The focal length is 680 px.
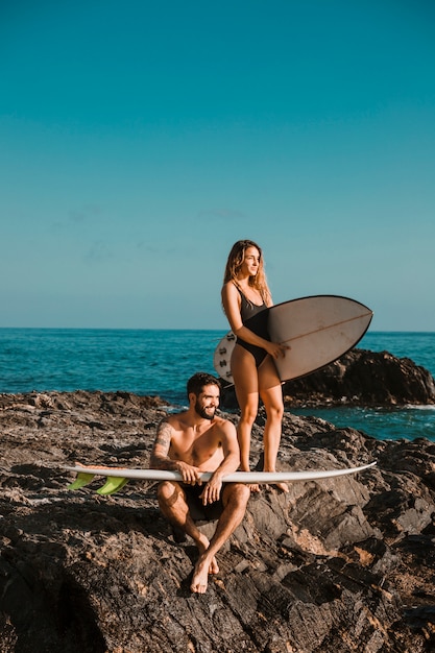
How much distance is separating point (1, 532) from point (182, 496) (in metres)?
1.35

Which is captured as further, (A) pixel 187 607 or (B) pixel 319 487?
(B) pixel 319 487

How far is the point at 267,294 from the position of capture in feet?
20.9

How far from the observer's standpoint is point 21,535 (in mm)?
4840

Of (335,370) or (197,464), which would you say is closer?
(197,464)

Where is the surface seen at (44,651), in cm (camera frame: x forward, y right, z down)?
(431, -110, 206)

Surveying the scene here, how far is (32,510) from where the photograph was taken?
549 cm

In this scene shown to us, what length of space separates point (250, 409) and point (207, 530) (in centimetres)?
121

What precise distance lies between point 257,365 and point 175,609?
2.33 m

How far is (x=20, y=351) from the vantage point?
5922 centimetres

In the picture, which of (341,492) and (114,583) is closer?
(114,583)

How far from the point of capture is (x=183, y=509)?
4.84 m

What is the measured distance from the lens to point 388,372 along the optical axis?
24719 millimetres

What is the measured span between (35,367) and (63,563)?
38.0m

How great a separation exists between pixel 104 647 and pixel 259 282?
3.32 metres

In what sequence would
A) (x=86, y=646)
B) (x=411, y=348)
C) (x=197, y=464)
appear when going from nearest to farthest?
1. (x=86, y=646)
2. (x=197, y=464)
3. (x=411, y=348)

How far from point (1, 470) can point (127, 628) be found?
10.6 ft

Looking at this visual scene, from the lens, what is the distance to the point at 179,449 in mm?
5102

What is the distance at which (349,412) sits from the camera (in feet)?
71.3

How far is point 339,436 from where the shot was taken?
34.3ft

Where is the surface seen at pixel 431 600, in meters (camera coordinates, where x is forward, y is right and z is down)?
(5.81, 1.83, 2.34)

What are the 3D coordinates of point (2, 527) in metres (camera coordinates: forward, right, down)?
(5.02, -1.59, 1.48)

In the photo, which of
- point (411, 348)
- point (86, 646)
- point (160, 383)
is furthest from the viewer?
point (411, 348)
